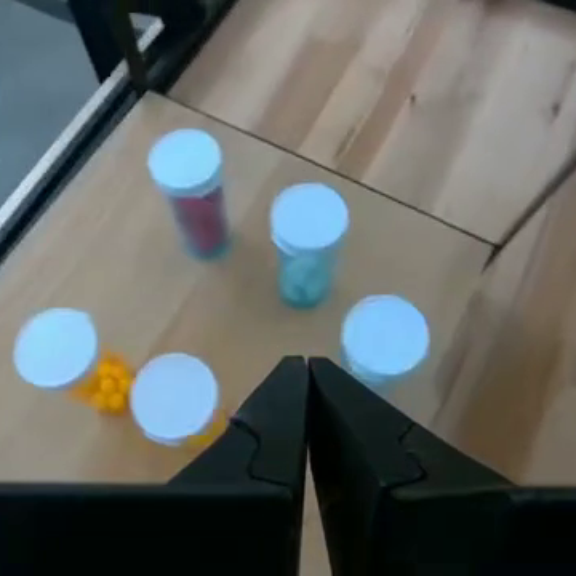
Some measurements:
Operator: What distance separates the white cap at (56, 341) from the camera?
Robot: It's 16.1cm away.
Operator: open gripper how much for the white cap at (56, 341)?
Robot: About 2.5cm, judging by the image.
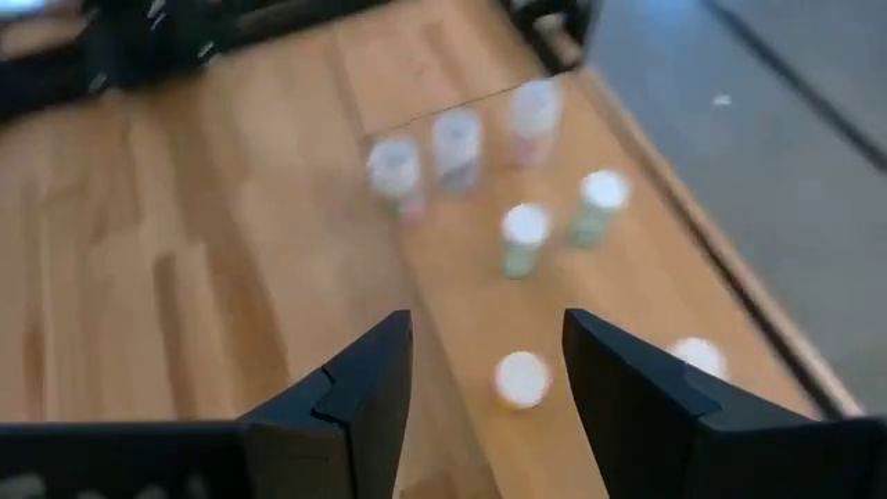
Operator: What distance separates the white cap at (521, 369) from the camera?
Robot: It's 23.1cm away.
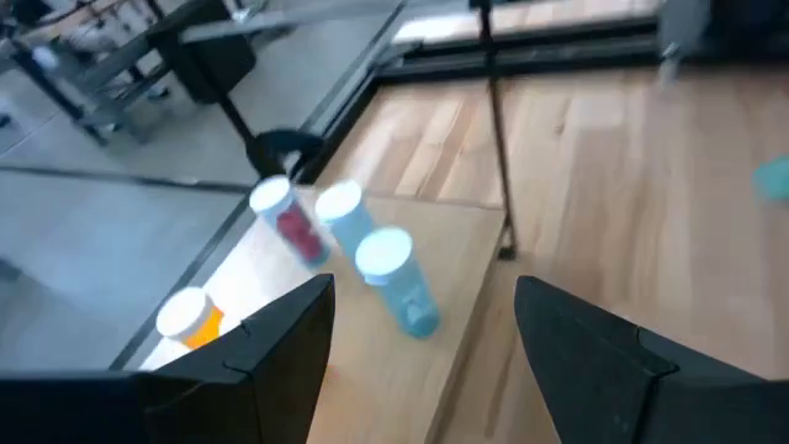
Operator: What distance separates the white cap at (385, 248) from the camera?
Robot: It's 16.9cm away.
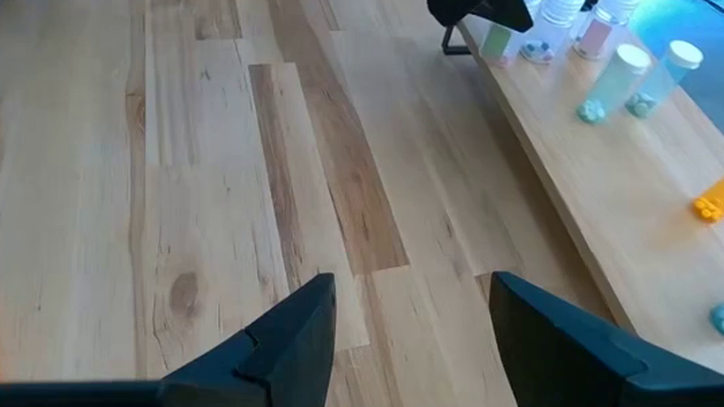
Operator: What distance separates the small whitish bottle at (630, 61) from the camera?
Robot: It's 31.9cm away.
